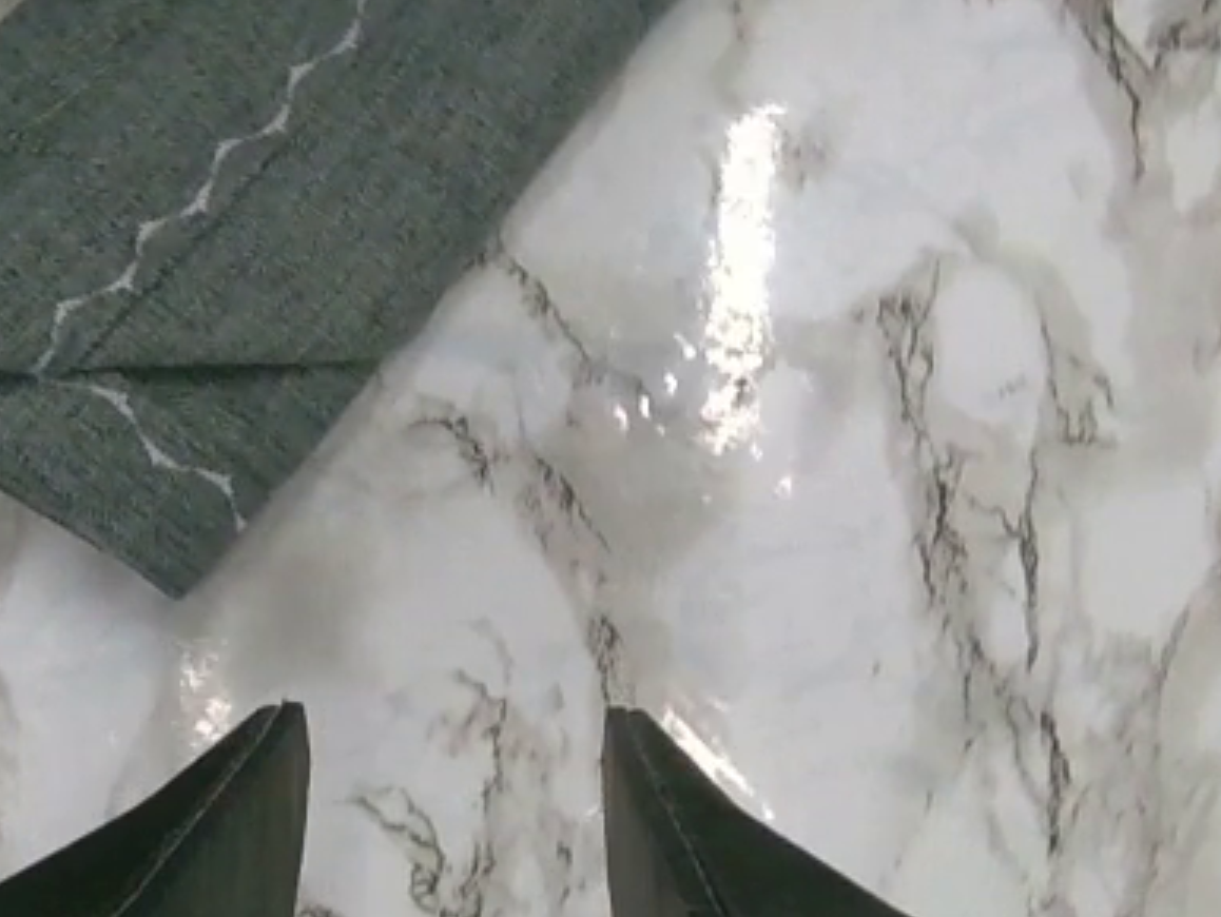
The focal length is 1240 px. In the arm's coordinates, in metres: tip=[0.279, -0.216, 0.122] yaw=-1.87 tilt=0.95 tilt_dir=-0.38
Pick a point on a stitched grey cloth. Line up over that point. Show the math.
Stitched grey cloth: at (150, 235)
Where the gripper would land: (423, 715)
Offset right in the image ≈ -0.049 m
Offset up in the image ≈ 0.087 m
Image right, in the arm's axes = (cos(yaw), sin(yaw)) = (cos(-1.87), sin(-1.87)) = (-0.295, -0.956)
Image up, in the arm's axes = (-sin(yaw), cos(yaw)) = (0.956, -0.295)
Move = offset right * image right + offset up * image up = -0.049 * (-0.295, -0.956) + 0.087 * (0.956, -0.295) = (0.098, 0.021) m
Target = tip + move = (0.279, -0.216) + (0.098, 0.021) = (0.377, -0.195) m
Distance to move = sqrt(0.098^2 + 0.021^2) = 0.100 m
Lined up to begin with (within 0.02 m)? 0.100 >= 0.02, so no
